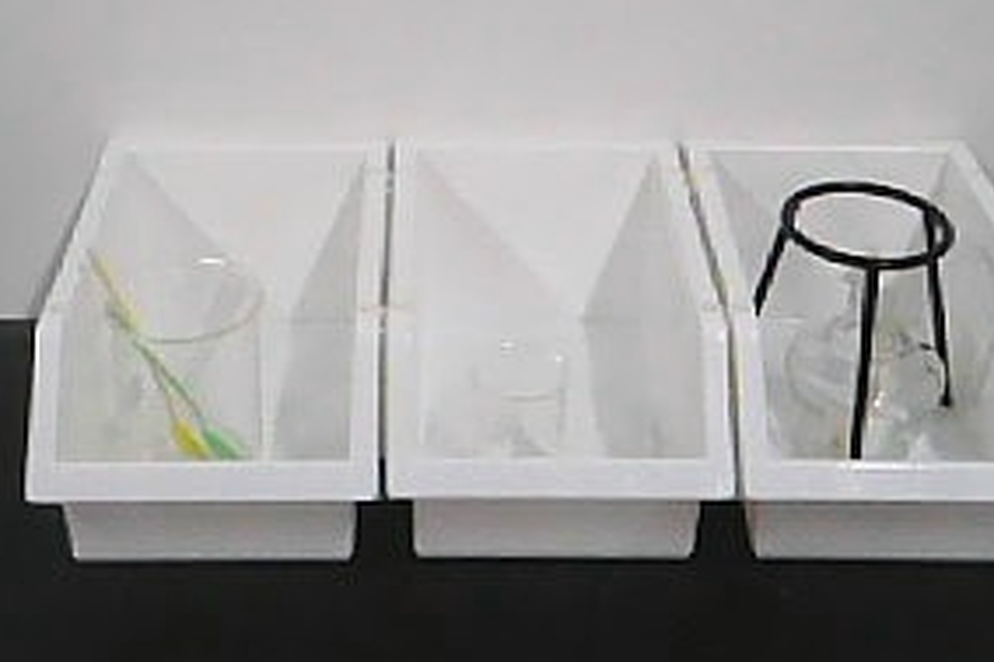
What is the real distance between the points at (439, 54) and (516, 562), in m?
0.28
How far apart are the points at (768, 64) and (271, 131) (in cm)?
27.1
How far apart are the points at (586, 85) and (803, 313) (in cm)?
18.2
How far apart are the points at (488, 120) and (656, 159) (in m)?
0.09
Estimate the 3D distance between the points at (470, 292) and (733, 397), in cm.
23.2
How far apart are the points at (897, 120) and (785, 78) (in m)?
0.07
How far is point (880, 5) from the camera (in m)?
0.91
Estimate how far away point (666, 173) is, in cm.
92.6
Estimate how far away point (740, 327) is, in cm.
78.4
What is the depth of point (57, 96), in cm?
92.9
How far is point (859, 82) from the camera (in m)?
0.93
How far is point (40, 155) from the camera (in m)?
0.94
